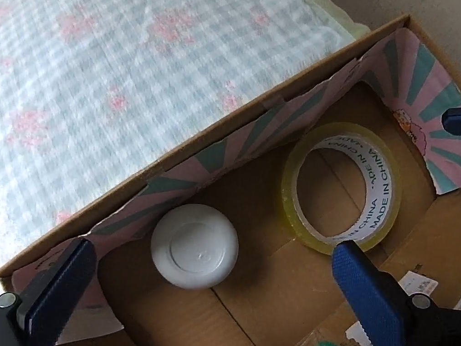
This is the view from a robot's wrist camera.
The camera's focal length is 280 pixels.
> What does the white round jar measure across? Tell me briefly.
It's about 0.054 m across.
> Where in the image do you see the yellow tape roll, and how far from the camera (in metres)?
(341, 187), 0.217 m
